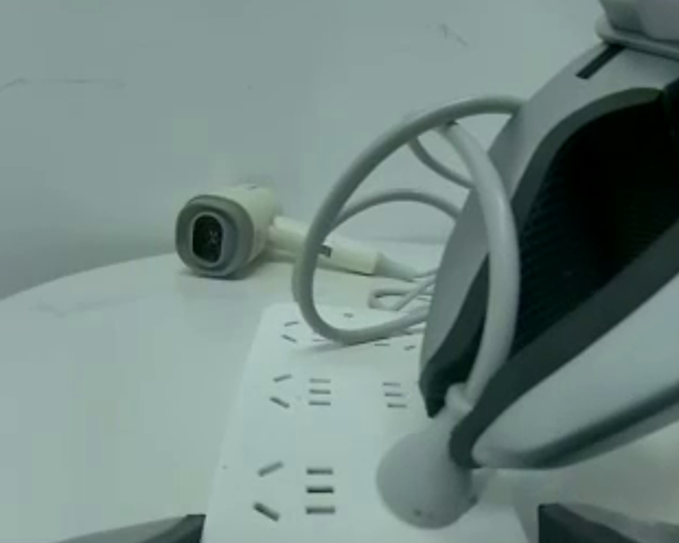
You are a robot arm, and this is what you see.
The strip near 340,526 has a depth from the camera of 6.3 cm.
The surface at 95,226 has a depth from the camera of 31.9 cm.
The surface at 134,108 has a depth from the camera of 30.8 cm.
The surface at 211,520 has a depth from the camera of 6.3 cm.
